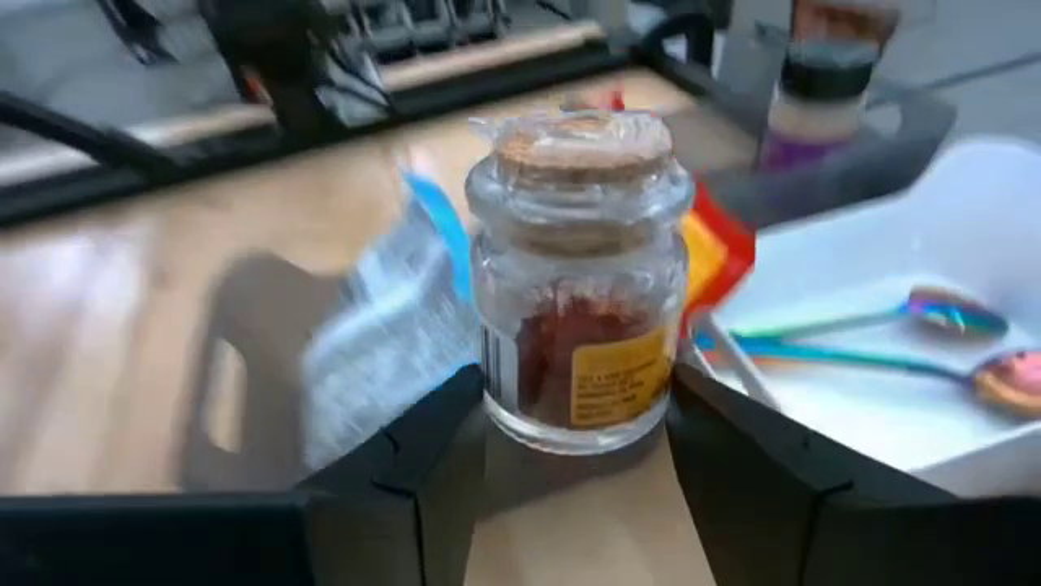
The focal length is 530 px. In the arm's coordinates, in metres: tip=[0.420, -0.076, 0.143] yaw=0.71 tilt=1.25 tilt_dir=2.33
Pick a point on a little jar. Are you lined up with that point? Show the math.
Little jar: pixel (573, 277)
Spot straight below the gripper: (574, 385)
Error right in the picture ≈ 0.002 m
Error up in the picture ≈ -0.013 m, after correcting for the viewing angle (in raw pixels, the point is above the landing spot)
Picture right, in the arm's axes = (cos(yaw), sin(yaw)) = (cos(0.71), sin(0.71)) = (0.758, 0.652)
Picture up, in the arm's axes = (-sin(yaw), cos(yaw)) = (-0.652, 0.758)
Move = error right · picture right + error up · picture up = 0.002 · (0.758, 0.652) + (-0.013) · (-0.652, 0.758) = (0.010, -0.009) m
Target = tip + move = (0.420, -0.076) + (0.010, -0.009) = (0.430, -0.085) m
Length of the move = √(0.010² + (-0.009)²) = 0.013 m
Lined up (within 0.02 m)? 0.013 < 0.02, so yes
